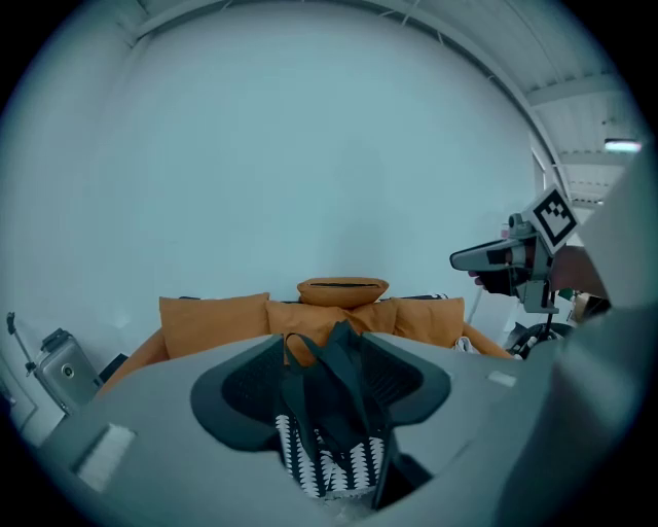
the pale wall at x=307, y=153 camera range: 0.57 meters
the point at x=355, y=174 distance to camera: 0.62 meters
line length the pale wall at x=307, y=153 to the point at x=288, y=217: 0.29 meters
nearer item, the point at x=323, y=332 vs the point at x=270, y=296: The point at x=323, y=332
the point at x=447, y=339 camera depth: 0.63 meters
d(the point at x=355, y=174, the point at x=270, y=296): 0.67 meters
